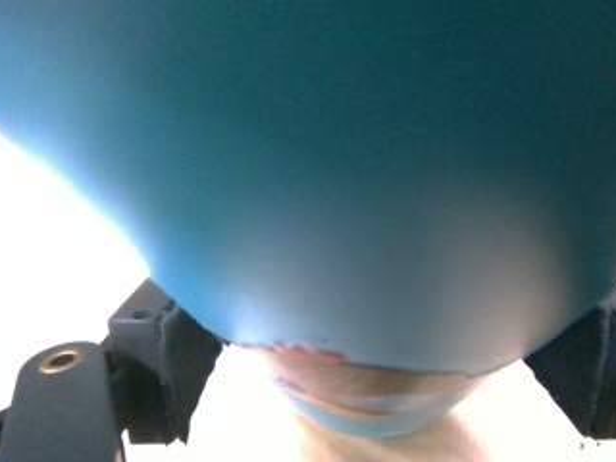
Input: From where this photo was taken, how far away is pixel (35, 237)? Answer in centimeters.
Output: 18.9 centimetres from the camera.
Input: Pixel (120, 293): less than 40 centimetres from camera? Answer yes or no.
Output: yes
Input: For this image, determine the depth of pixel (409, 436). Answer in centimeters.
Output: Pixel (409, 436) sits about 12.1 centimetres away.
